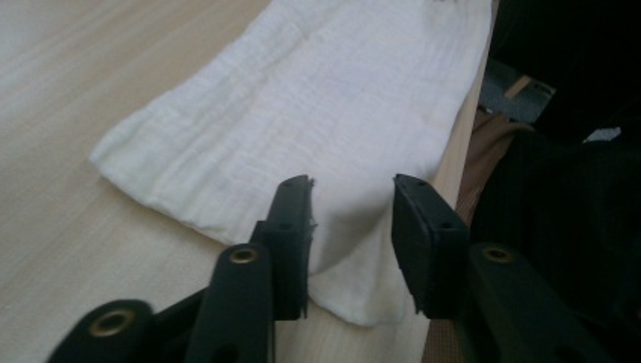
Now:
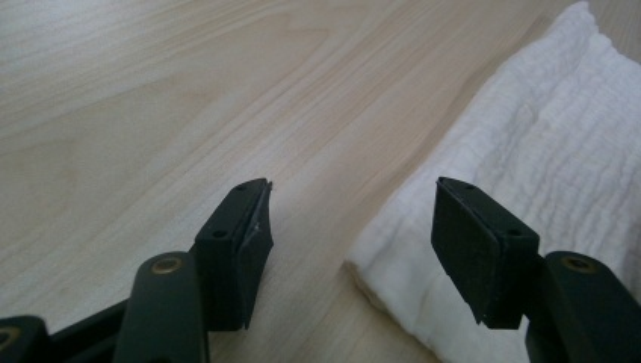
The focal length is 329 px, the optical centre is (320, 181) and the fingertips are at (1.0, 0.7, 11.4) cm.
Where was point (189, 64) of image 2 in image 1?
out of view
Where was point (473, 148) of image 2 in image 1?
[227, 60]
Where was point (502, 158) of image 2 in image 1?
[260, 64]
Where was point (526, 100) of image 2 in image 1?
[292, 19]
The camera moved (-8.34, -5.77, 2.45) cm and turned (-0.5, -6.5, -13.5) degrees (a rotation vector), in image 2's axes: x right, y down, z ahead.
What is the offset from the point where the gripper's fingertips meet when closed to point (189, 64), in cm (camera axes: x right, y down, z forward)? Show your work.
In image 1: out of view, so can't triangulate
Estimated depth ≈ 14.7 cm
Right of the camera = (x - centre x) · depth / focal length = (189 - 320) · 14.7 / 329 = -5.9 cm
Down from the camera = (y - centre y) · depth / focal length = (64 - 181) · 14.7 / 329 = -5.2 cm
From the fingertips = (right, down, depth) - fingertips = (-5.9, -5.2, 14.7) - (1.0, 0.7, 11.4) = (-6.9, -5.9, 3.3) cm
Between the fingers? no
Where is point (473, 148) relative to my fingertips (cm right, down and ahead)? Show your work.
In image 1: (227, 60)
Lens distortion: small
With the camera's turn undone = (227, 60) rotated by (0.5, 6.5, 13.5) degrees = (296, 45)
Disparity in x = 296 - 473 = -177 px
Pixels from centre = 296 - 320 = -24 px
Depth = (focal length · move right - pixels from centre · move ahead) / disparity = (329 · (-8.34) - (-24) · 2.45) / (-177) = (-2743.86 - (-58.8)) / (-177) = -2685.06 / (-177) = 15.2 cm
Right of the camera = (x - centre x) · depth / focal length = (473 - 320) · 15.2 / 329 = 7.1 cm
Down from the camera = (y - centre y) · depth / focal length = (148 - 181) · 15.2 / 329 = -1.5 cm
From the fingertips = (right, down, depth) - fingertips = (7.1, -1.5, 15.2) - (1.0, 0.7, 11.4) = (6.1, -2.2, 3.8) cm
Between the fingers? no
